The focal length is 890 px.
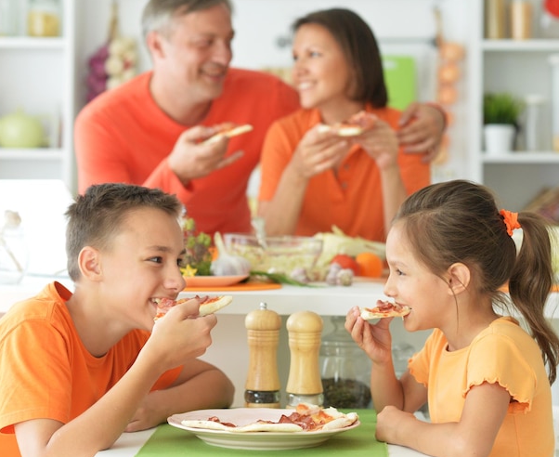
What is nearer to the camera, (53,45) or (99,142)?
(99,142)

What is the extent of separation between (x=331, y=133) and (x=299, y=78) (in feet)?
0.85

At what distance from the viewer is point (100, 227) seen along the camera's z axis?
4.98 feet

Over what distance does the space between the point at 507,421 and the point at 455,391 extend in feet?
0.30

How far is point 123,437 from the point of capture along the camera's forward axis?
4.36 feet

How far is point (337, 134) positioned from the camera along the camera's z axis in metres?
2.77

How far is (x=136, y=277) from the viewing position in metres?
1.47

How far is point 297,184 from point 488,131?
1.70 m

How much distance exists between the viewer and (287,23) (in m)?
4.46

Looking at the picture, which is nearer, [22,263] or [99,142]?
[22,263]

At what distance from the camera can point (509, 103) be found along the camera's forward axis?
4.28m

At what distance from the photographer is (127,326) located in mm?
1519

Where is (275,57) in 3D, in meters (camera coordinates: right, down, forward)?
(-0.02, -0.86, 4.46)

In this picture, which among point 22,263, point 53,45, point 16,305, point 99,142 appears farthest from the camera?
point 53,45

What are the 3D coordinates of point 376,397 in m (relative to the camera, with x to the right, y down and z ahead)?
(0.17, 0.30, 1.59)

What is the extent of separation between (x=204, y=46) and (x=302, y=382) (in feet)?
6.20

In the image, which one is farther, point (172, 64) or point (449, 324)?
point (172, 64)

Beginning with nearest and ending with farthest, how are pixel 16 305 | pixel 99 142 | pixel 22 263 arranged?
pixel 16 305 < pixel 22 263 < pixel 99 142

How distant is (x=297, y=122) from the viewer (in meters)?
3.10

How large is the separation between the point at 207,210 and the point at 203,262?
124cm

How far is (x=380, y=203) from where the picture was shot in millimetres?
2983

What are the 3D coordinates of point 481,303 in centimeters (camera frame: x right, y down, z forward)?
(33, 12, 144)

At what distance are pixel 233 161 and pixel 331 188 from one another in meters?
0.35
